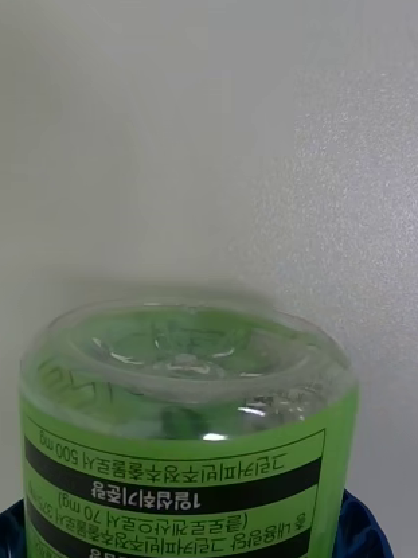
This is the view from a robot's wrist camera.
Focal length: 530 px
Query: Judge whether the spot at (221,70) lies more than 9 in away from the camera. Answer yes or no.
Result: no
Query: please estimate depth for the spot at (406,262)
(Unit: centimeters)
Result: 13.0 cm
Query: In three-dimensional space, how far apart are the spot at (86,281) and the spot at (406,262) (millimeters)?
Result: 80 mm
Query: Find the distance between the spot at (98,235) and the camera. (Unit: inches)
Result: 5.4 in
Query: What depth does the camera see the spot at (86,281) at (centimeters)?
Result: 13.8 cm
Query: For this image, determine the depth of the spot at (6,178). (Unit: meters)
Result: 0.135 m
